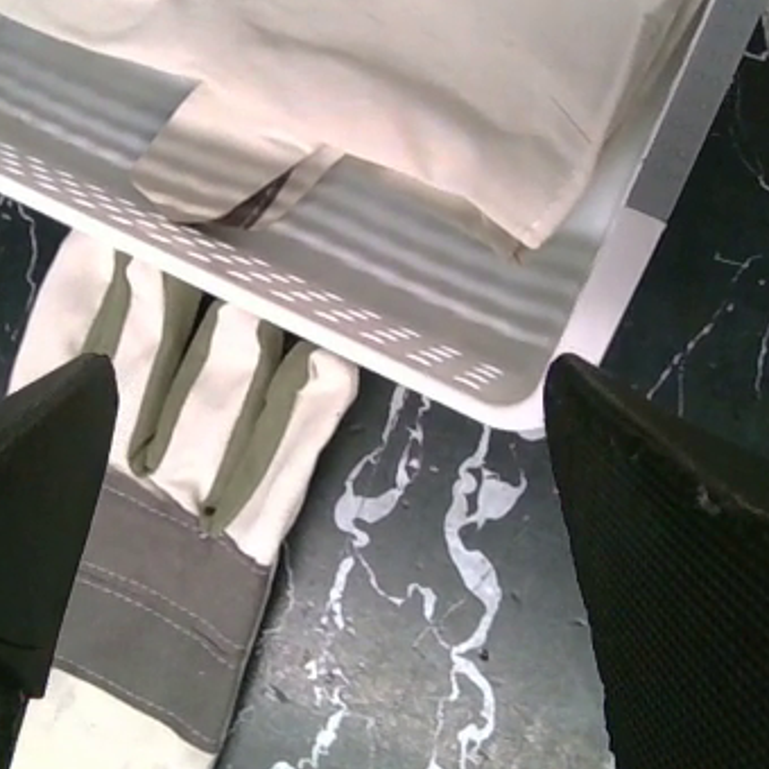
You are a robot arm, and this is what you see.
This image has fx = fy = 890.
Is the basket near column 661, row 148 on the left or right of the gripper as seen in the photo?
Answer: Right
Approach-axis distance from fingertips to the basket near column 661, row 148, please. Use cm.
Answer: 8.2cm
